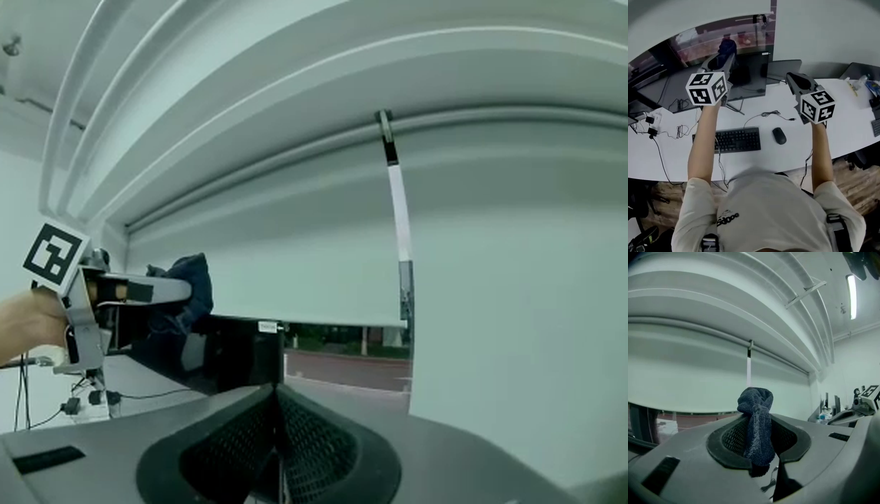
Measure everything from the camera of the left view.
The range from the camera to the monitor at pixel (x=236, y=349) is 7.9 inches.
Between point (x=464, y=173) and the cloth at pixel (x=199, y=286), the distance is 27.2 inches.
Measured from the camera, point (x=366, y=216) is 24.9 inches away.
The depth at the cloth at pixel (x=199, y=286) is 9.7 inches.
From the lens, point (x=464, y=173) is about 21.6 inches away.
From where the picture was taken, point (x=86, y=237) is about 5.7 inches away.
